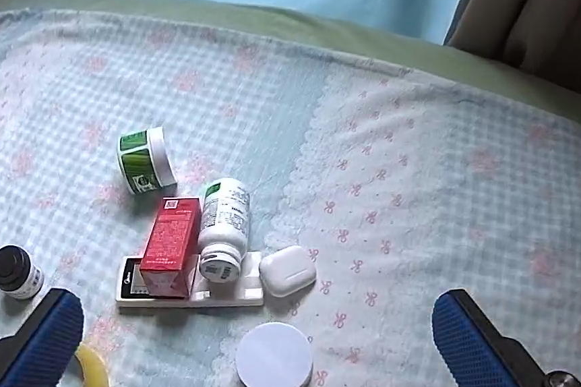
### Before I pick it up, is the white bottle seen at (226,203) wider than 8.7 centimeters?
No.

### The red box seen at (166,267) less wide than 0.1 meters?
Yes.

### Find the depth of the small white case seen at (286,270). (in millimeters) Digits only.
400

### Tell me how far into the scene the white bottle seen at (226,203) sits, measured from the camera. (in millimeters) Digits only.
417

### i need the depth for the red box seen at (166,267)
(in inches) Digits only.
14.4

